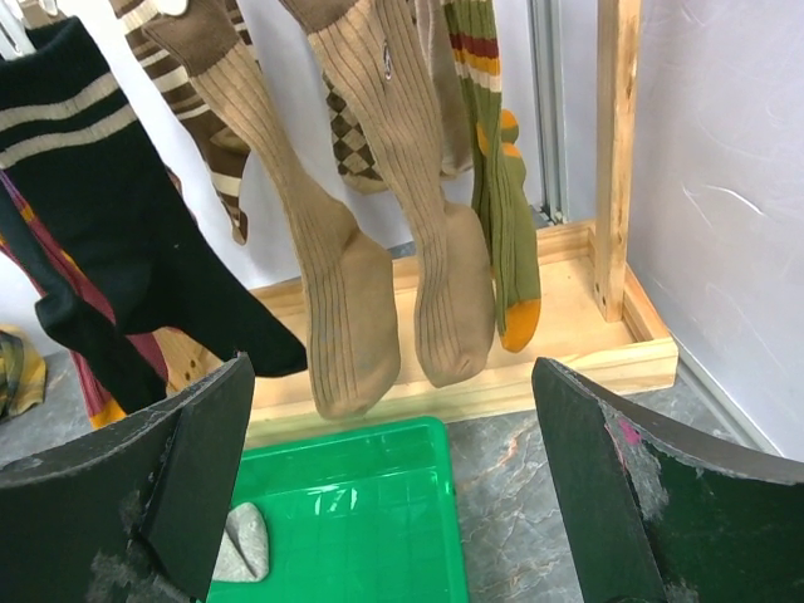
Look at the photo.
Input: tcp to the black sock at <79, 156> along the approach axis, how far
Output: 14.2 cm
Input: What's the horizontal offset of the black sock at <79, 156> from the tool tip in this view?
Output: 16.4 cm to the left
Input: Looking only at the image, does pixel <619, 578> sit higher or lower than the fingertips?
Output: lower
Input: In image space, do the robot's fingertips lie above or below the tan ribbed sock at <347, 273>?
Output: below
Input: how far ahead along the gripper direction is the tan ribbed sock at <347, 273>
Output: 14.1 cm
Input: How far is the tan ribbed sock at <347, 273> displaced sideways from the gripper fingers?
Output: 3.1 cm to the left
